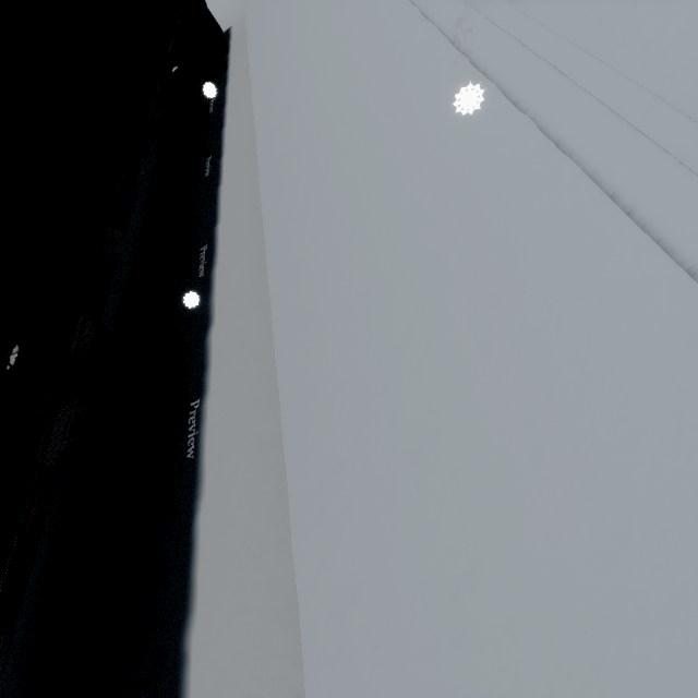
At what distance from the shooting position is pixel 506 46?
10.1 feet

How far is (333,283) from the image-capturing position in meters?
2.89

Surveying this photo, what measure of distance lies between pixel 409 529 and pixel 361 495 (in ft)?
1.07

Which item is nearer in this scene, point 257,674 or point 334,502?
point 334,502

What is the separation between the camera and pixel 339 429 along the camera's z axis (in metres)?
2.28

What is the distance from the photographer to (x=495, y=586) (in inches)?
61.9

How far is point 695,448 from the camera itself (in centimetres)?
146

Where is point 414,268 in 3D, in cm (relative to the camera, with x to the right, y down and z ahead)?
(48, -58, 254)

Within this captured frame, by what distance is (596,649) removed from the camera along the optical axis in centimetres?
136

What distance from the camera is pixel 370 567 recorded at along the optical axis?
72.7 inches

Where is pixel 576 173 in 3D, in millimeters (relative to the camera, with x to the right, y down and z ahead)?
(1477, -1137, 2268)

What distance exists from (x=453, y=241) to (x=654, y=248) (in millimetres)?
1118

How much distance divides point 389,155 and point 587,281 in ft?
7.12

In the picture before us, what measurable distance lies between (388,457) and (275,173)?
11.8 ft

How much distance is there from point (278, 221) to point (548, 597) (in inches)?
142

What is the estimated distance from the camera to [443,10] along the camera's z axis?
3871mm

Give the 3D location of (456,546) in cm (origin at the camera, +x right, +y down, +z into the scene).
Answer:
(53, 97, 171)

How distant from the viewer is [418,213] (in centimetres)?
279

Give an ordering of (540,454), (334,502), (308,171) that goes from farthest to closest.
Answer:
1. (308,171)
2. (334,502)
3. (540,454)

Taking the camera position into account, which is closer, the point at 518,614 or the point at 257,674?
the point at 518,614

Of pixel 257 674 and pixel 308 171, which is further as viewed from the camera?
pixel 308 171

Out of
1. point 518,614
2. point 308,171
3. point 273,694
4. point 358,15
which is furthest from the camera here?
point 358,15

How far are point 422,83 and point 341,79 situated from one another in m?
1.40
